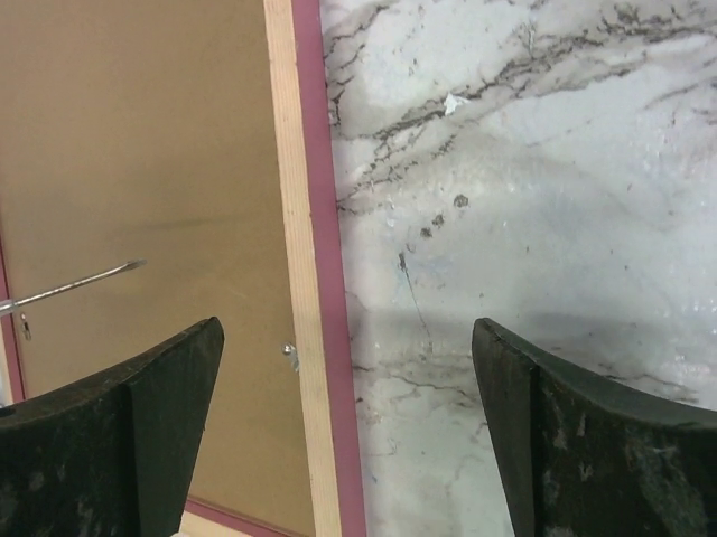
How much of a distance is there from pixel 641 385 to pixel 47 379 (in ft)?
1.305

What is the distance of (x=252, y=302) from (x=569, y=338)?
14.4cm

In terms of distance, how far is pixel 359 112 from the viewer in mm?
189

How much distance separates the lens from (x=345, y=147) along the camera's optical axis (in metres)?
0.194

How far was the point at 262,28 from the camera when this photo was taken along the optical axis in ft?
0.648

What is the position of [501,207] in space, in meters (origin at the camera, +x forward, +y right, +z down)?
(0.164, 0.052, -0.024)

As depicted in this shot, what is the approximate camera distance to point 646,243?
14.2 cm

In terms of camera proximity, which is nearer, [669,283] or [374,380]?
[669,283]

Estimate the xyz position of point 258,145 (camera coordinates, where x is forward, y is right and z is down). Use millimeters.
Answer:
(207, -49, -59)

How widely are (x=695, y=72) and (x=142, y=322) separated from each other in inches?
11.36

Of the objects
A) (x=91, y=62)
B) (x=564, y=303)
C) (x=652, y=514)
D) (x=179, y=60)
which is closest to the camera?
(x=652, y=514)

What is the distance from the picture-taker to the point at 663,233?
0.139 metres

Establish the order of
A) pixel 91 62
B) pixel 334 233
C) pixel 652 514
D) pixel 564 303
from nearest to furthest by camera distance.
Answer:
pixel 652 514 < pixel 564 303 < pixel 334 233 < pixel 91 62

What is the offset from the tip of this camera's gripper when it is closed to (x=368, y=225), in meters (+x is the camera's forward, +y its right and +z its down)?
(0.044, 0.008, -0.040)

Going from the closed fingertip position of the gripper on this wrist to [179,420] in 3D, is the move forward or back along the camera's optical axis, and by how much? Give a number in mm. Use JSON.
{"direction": "back", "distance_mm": 36}

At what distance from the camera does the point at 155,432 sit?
0.329 ft

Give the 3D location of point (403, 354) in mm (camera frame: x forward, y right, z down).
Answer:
(191, 18, 36)

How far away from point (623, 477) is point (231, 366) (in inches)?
8.06

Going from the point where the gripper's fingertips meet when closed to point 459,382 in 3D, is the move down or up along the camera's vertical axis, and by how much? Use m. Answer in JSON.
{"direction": "down", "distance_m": 0.026}

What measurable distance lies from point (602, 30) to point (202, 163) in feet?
0.604

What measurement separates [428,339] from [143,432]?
11.8 centimetres

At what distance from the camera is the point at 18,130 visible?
0.319 meters

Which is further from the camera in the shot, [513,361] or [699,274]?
[699,274]

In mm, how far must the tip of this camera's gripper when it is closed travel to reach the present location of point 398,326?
48

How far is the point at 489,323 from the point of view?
136mm

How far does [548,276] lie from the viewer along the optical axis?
0.519 feet

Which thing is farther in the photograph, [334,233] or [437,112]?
[334,233]
